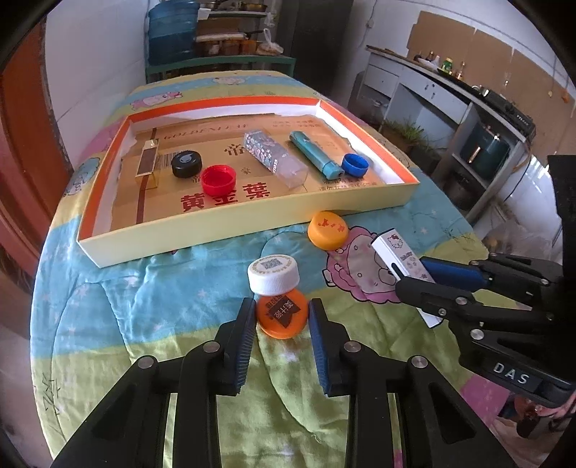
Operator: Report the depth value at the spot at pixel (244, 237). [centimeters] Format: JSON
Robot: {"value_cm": 16.1}
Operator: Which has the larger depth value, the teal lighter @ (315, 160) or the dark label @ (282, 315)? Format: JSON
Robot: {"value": "teal lighter"}
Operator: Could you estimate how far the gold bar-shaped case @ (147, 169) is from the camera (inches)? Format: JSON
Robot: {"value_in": 6.4}
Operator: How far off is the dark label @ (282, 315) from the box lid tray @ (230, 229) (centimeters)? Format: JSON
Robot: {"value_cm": 6.9}
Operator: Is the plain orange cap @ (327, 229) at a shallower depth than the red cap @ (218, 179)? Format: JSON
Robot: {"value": true}
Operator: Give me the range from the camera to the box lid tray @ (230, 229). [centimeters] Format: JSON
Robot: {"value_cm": 15.0}
